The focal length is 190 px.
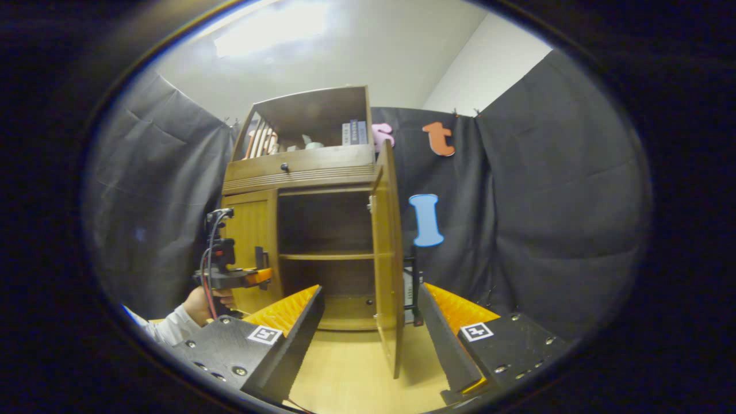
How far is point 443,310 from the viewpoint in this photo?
0.099m

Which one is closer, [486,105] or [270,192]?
[270,192]

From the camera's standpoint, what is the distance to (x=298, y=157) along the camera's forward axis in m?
0.544

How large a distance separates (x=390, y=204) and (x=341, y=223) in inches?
23.80

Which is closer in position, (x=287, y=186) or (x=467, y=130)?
(x=287, y=186)

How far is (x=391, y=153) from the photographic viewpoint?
27.0cm

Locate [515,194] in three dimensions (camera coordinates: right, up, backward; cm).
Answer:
(78.5, 10.6, -75.8)

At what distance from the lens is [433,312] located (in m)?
0.101

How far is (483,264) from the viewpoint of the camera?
0.866 meters

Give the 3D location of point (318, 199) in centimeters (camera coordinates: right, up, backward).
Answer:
(-17.8, 4.9, -62.9)

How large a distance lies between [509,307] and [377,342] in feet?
2.621

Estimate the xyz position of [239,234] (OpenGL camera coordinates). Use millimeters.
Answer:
(-408, -81, -475)

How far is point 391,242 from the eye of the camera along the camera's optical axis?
0.252 meters

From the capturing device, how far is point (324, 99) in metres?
0.718

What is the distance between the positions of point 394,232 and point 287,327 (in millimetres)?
187

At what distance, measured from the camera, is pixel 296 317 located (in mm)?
91

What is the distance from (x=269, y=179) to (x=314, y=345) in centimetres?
64.3

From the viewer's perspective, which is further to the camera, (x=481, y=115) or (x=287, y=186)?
(x=481, y=115)

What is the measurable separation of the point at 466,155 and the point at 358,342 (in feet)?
3.992

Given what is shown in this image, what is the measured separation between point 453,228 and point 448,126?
0.753m

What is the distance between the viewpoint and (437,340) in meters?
0.081
